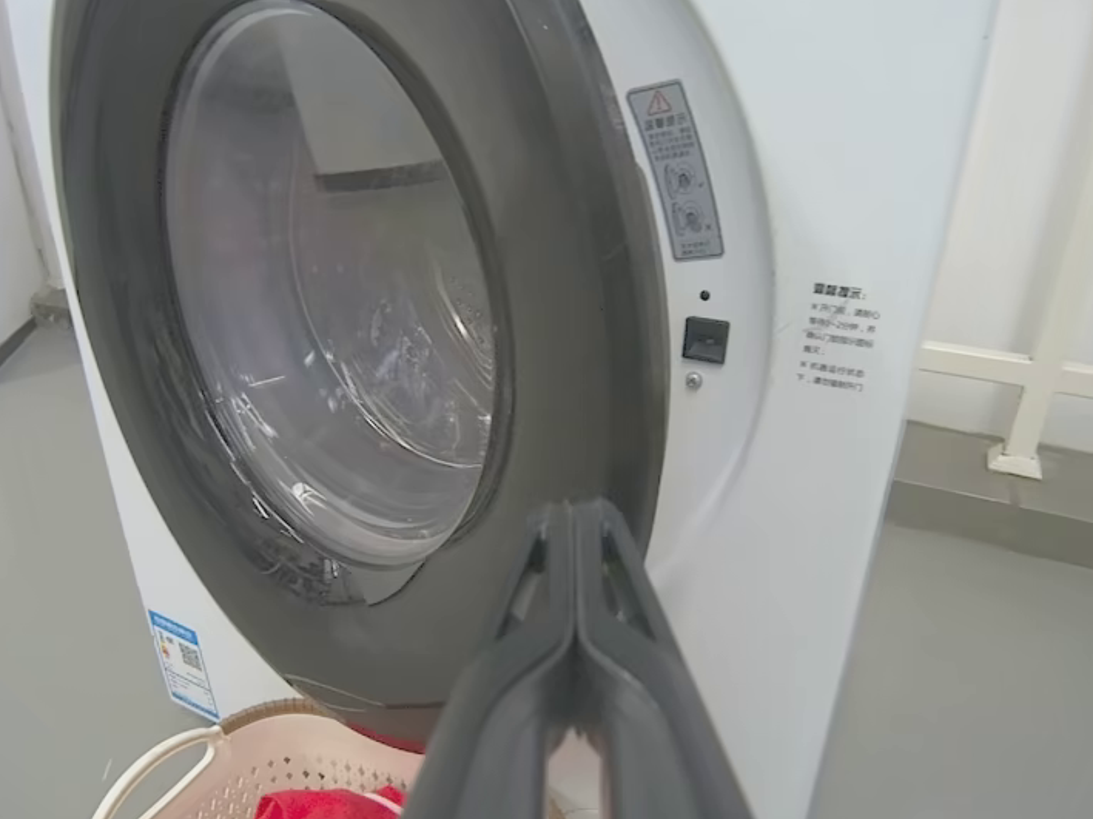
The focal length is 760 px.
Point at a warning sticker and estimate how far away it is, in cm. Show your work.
Pixel: (662, 117)
Edge pixels: (651, 86), (705, 258)
Size in pixels = √((705 − 651)² + (258 − 86)²) = 180 px
True size ≈ 8.2 cm
Distance from the camera = focal length × true size / size in pixels = 760 × 8.2 / 180 = 34.6 cm
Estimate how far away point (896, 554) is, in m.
0.97
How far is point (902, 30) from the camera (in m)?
0.28
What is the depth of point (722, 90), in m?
0.32
